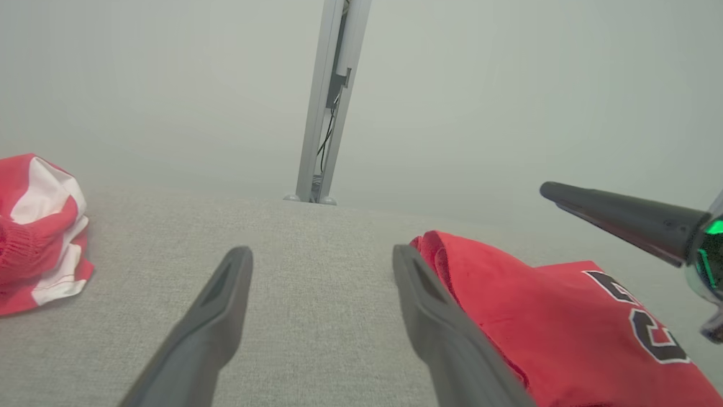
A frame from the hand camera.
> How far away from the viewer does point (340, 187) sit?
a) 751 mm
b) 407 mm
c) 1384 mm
a) 751 mm
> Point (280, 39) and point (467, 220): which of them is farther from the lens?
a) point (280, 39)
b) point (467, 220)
b) point (467, 220)
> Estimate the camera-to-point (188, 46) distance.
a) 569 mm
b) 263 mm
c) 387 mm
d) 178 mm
a) 569 mm
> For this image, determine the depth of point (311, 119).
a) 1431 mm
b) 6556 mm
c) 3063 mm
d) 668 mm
d) 668 mm
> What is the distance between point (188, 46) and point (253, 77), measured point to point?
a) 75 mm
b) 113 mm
b) 113 mm
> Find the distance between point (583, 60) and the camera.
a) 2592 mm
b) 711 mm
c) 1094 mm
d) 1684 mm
b) 711 mm
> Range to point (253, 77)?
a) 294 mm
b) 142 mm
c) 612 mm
c) 612 mm
